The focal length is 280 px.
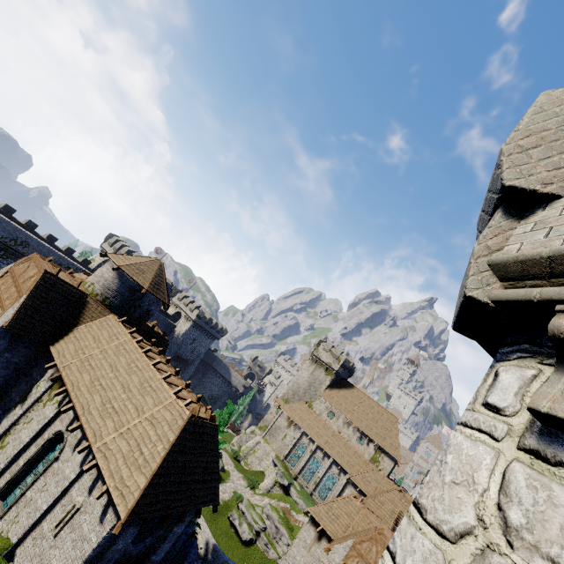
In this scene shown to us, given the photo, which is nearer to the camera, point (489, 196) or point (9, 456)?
point (489, 196)

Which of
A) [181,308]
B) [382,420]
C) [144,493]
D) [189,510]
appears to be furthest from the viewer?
[181,308]

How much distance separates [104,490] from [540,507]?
14.7m

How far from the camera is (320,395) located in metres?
50.9

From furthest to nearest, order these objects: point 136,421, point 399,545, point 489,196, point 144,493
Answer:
point 136,421 > point 144,493 > point 489,196 > point 399,545

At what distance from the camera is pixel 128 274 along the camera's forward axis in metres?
20.5

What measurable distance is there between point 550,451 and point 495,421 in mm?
401

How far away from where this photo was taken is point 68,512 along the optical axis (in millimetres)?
11805

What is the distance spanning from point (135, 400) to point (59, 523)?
5121 mm

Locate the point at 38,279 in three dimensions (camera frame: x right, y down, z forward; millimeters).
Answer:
(-14608, -132, 16906)

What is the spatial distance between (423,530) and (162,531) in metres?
17.3

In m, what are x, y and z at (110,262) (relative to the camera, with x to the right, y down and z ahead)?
(-12.98, -1.50, 21.36)

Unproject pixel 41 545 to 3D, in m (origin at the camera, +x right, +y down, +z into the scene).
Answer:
(-9.79, 10.73, 11.50)

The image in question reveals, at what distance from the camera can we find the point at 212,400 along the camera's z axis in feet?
231

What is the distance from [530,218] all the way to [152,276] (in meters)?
22.8

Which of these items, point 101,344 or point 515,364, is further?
point 101,344

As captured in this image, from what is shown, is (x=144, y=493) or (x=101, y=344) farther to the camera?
(x=101, y=344)

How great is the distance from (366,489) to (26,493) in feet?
124

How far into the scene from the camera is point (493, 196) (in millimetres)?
3424

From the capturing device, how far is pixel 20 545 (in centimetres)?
1179

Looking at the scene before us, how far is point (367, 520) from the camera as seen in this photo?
25.0 m

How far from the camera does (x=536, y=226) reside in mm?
2824

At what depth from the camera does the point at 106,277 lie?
20.7m
